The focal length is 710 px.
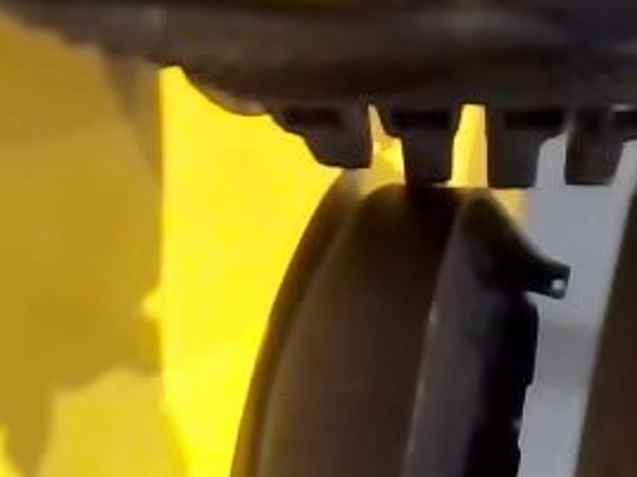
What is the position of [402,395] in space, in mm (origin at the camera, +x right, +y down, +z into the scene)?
(19, 36, 161)

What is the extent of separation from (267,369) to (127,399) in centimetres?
4.8

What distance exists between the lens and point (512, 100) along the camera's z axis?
7.8 cm

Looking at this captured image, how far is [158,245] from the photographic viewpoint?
14.4 centimetres

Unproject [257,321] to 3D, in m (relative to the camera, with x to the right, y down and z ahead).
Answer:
(-0.014, 0.020, 0.179)

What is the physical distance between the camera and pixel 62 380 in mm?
130

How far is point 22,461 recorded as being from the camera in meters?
0.125

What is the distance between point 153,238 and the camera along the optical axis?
0.143 meters

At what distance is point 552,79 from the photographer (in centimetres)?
6.6

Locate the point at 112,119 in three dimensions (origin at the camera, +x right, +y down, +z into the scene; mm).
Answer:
(-33, -20, 129)

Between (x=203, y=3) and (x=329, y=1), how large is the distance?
1.1 cm

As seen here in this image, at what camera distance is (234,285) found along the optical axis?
16.8 centimetres

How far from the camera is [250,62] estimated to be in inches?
2.82

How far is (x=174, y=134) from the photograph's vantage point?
0.142 metres

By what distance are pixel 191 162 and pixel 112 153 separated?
0.021m

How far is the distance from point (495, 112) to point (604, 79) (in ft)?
0.146

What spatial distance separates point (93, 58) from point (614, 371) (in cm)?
9.5

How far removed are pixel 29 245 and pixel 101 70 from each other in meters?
0.030
